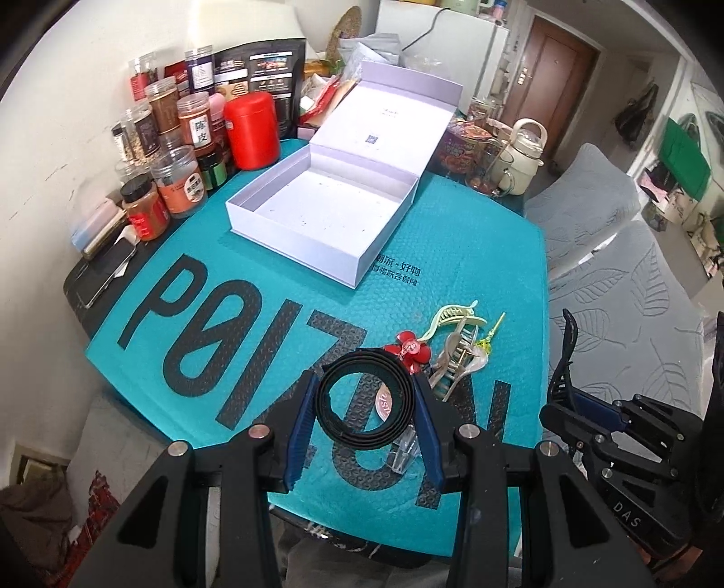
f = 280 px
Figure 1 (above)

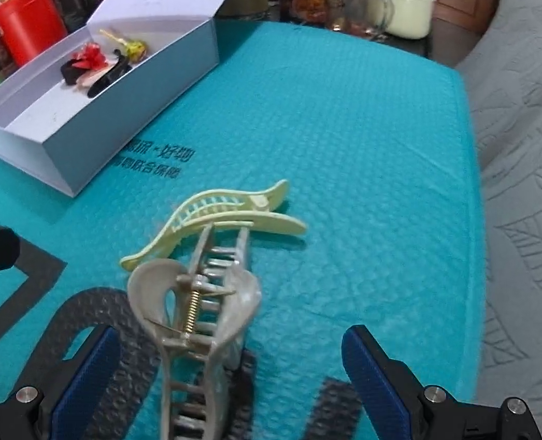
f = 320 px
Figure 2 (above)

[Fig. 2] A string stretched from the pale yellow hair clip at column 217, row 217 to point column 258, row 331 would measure 2.6 inches.
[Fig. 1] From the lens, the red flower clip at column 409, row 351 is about 11.6 inches away.
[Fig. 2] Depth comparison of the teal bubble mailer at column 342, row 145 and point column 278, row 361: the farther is the teal bubble mailer at column 342, row 145.
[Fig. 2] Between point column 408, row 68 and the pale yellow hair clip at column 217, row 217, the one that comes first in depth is the pale yellow hair clip at column 217, row 217.
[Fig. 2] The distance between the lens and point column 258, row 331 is 6.3 inches.
